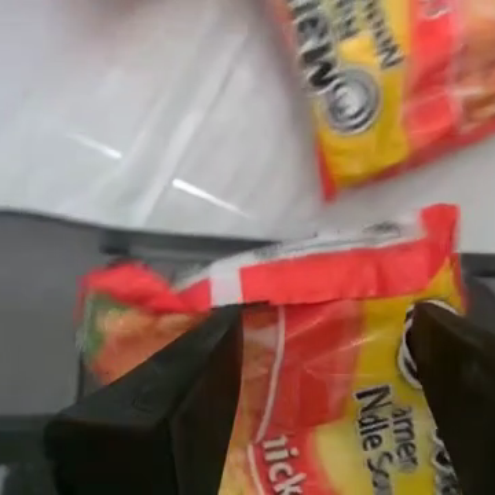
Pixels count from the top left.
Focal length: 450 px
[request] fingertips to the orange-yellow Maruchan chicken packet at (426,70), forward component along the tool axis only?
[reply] approx. 8.3 centimeters
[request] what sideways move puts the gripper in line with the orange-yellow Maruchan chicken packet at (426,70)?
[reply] 4.1 centimeters to the right
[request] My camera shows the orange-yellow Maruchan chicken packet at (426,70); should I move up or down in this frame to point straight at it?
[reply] up
